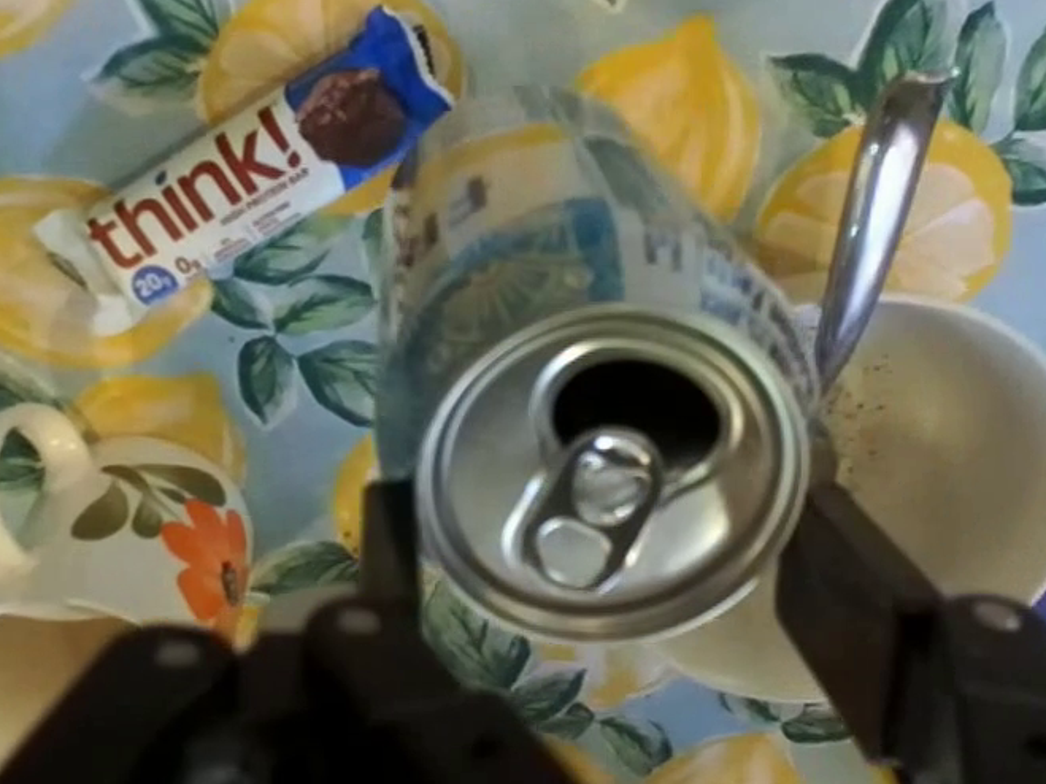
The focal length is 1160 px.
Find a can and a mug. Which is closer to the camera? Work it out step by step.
Can: pixel (597, 361), depth ≈ 15.2 cm
Mug: pixel (124, 559), depth ≈ 35.0 cm
Depths: 15.2 < 35.0
Closer to the camera: can
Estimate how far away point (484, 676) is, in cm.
46.4
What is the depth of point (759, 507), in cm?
16.1
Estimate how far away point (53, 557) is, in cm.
34.4
